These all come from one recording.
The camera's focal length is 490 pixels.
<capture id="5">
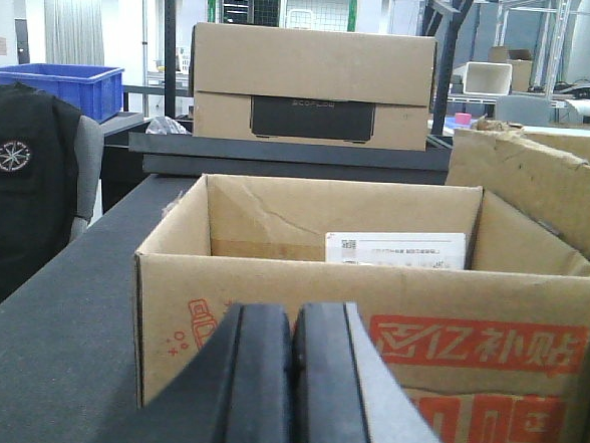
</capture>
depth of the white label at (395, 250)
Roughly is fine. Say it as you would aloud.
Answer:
Three hundred fifty-six millimetres
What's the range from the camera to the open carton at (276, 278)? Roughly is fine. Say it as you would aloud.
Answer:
Two hundred thirty millimetres
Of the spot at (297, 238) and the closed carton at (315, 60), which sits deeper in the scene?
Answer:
The closed carton at (315, 60)
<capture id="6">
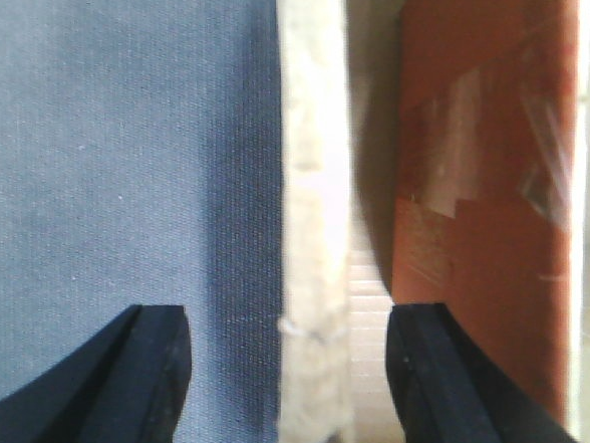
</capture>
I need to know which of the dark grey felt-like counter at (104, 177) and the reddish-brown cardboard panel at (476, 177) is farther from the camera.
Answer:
The dark grey felt-like counter
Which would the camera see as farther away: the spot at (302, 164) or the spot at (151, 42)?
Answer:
The spot at (151, 42)
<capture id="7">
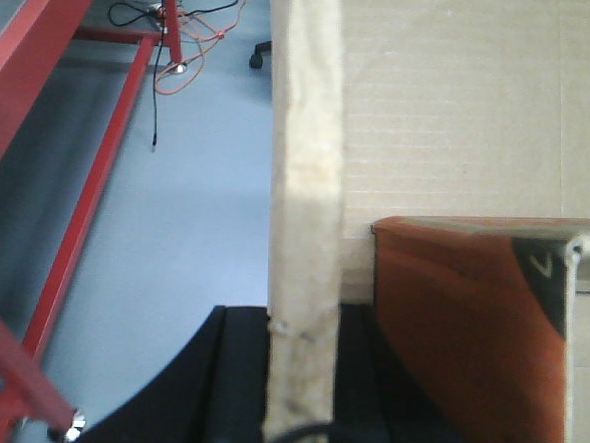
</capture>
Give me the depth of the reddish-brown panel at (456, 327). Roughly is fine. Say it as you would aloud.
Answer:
One hundred seventy-seven millimetres
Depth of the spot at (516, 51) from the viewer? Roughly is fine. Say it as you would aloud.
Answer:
Two hundred seventy-two millimetres
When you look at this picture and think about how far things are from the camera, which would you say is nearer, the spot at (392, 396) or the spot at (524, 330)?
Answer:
The spot at (392, 396)
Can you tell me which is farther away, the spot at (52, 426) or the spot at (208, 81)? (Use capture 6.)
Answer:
The spot at (208, 81)
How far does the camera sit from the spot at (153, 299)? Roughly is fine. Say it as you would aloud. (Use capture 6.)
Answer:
Two hundred forty-three millimetres
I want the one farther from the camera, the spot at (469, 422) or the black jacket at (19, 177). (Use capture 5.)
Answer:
The black jacket at (19, 177)
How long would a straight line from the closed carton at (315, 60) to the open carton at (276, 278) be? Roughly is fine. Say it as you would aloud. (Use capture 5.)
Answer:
Seven hundred eighty-four millimetres
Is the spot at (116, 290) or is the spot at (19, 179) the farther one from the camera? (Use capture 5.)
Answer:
The spot at (19, 179)
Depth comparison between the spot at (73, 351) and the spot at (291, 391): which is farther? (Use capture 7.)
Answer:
The spot at (73, 351)
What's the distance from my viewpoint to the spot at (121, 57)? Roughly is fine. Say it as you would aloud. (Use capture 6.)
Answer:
Two hundred thirty-nine millimetres
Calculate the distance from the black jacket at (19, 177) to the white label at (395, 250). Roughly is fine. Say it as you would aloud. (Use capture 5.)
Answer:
One thousand nine millimetres
